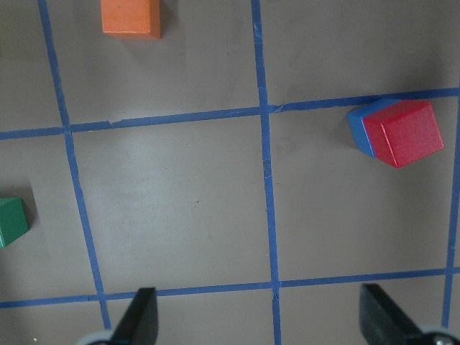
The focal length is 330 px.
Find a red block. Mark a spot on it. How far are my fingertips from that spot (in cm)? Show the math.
Where the fingertips would meet: pixel (256, 292), depth ≈ 16.0 cm
Red block: pixel (403, 131), depth ≈ 31.6 cm
Forward = object depth − fingertip depth = 31.6 − 16.0 = 15.6 cm
Right of the fingertips ≈ 15.1 cm
Down from the fingertips ≈ -9.7 cm
Straight-line distance = √(forward² + right² + down²) = √(15.6² + 15.1² + (-9.7)²) = 23.8 cm
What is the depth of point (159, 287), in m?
0.468
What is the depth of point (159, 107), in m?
0.407
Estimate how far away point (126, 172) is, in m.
0.428
